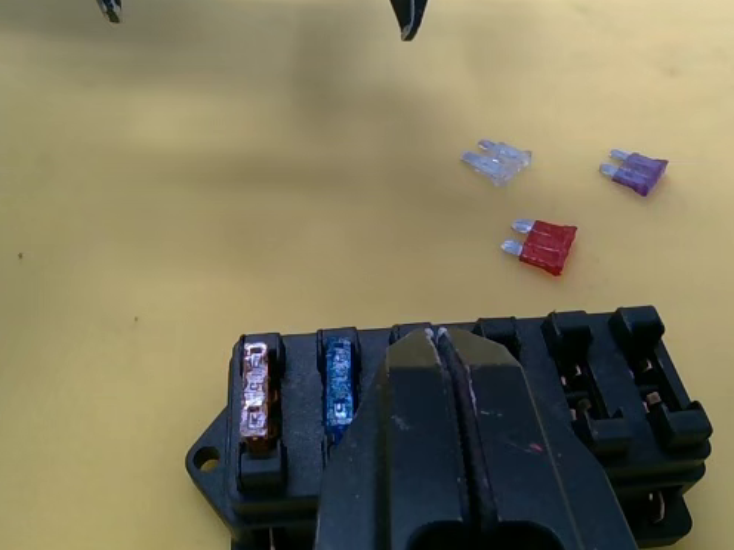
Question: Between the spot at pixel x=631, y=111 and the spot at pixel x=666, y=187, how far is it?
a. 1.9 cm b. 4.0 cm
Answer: b

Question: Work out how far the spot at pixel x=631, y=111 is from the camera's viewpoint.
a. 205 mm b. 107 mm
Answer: a

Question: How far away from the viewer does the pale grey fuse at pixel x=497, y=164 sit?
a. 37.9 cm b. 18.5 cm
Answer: b

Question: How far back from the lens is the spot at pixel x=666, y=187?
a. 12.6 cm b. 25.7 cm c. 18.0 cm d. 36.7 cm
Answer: c

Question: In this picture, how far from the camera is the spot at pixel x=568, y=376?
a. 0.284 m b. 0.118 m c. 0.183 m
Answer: b

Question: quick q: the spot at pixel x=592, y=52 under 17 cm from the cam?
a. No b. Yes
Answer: a

